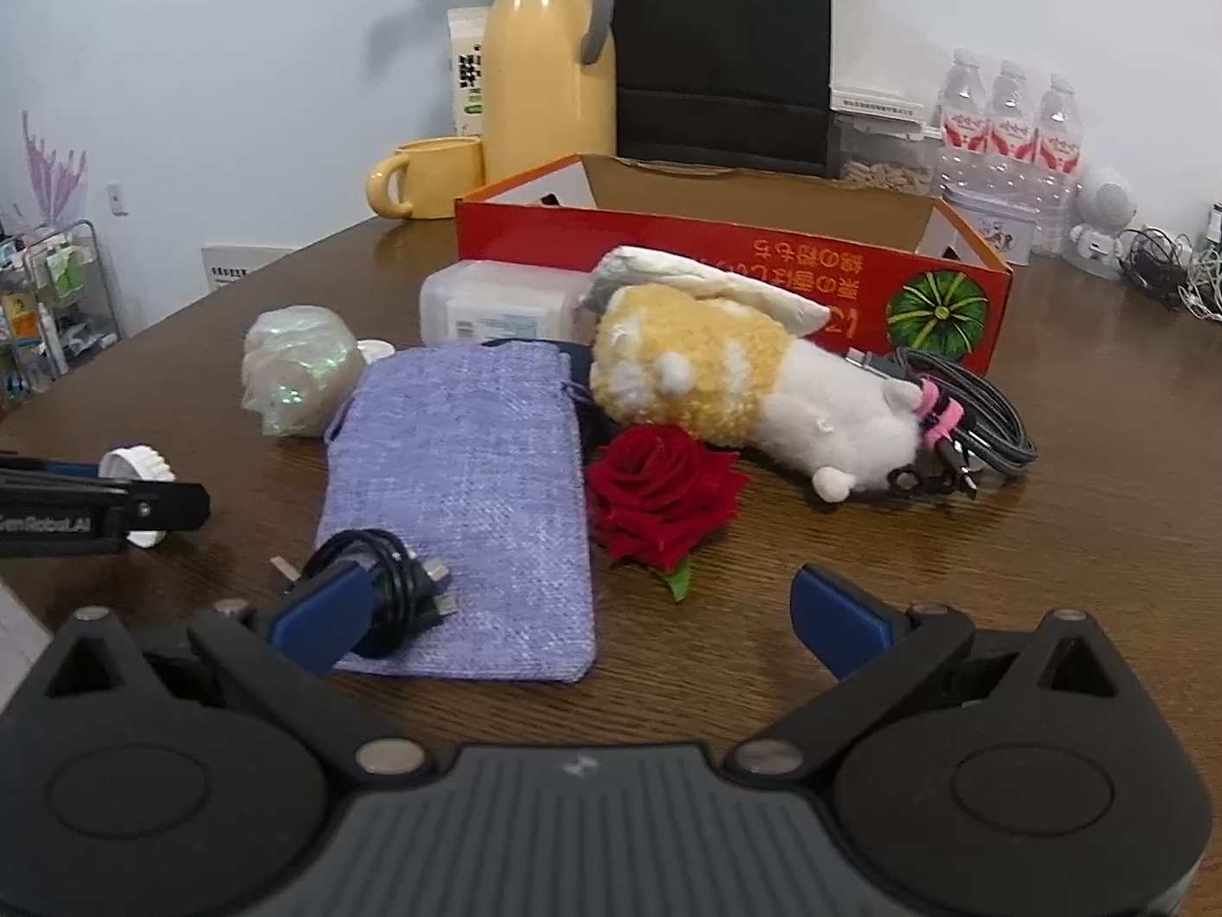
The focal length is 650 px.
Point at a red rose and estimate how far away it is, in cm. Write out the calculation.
Location: (661, 492)
Edge pixels: (601, 542), (706, 447)
Size in the image = sqrt((706 - 601)^2 + (542 - 447)^2) = 142 px
Real size ≈ 4.8 cm
Depth = focal length * real size / size in the image = 650 * 4.8 / 142 = 22.0 cm
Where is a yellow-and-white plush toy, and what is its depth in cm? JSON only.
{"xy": [695, 347], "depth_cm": 21.5}
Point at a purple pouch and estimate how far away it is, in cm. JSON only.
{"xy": [454, 448], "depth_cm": 22.4}
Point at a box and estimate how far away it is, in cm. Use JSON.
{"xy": [902, 272], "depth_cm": 30.8}
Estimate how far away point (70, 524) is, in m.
0.138
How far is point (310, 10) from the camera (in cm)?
87.0
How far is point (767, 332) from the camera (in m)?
0.250
